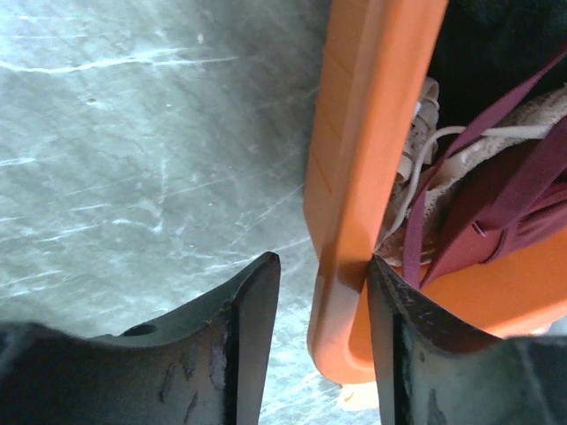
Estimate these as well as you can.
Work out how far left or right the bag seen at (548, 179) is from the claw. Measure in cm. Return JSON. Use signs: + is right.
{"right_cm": 8.3}

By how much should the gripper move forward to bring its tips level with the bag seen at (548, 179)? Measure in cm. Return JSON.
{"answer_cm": 1.8}

